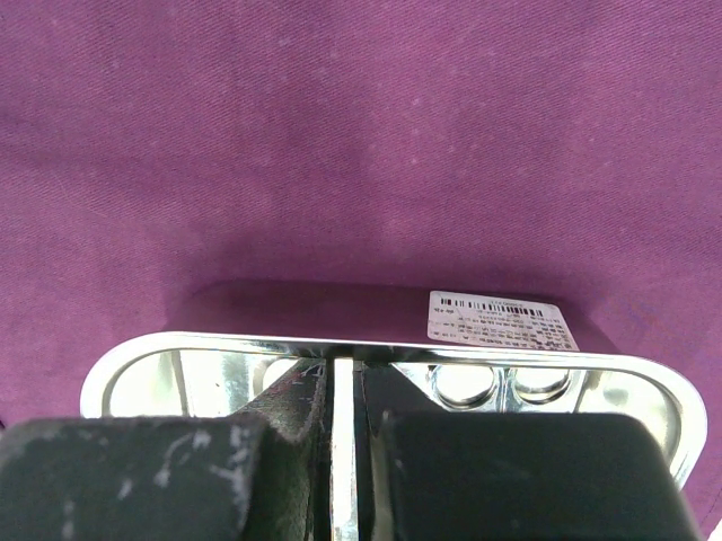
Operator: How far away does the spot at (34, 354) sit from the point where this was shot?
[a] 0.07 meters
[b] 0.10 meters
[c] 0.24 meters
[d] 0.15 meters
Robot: [d] 0.15 meters
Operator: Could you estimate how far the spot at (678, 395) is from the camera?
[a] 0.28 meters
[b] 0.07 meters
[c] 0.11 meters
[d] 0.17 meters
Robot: [c] 0.11 meters
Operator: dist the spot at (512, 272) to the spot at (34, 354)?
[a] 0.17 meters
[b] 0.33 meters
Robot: [a] 0.17 meters
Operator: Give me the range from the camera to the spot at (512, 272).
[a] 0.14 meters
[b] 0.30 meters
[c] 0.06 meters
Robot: [a] 0.14 meters
